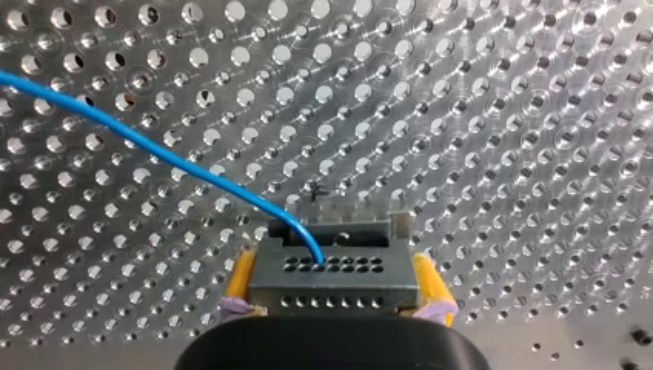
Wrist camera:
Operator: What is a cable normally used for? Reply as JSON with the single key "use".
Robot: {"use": "carrying electrical power or signals"}
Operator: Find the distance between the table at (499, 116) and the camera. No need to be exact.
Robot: Close to 24 cm.
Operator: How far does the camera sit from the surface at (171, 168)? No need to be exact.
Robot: Its depth is about 25 cm.
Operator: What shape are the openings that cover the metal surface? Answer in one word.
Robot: Round
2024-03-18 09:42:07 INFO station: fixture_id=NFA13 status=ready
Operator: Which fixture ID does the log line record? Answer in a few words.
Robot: NFA13
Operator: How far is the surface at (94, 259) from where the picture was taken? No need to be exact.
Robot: The surface at (94, 259) sits about 27 cm away.
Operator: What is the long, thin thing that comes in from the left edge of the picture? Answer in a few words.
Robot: A blue cable or wire
